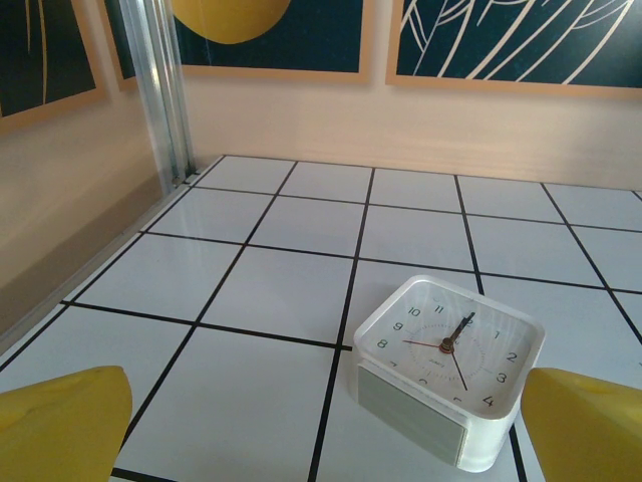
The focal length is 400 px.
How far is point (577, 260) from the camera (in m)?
0.34
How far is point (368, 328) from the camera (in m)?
0.22
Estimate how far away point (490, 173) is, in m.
0.48
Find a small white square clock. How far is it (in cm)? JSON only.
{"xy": [451, 362], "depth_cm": 20.5}
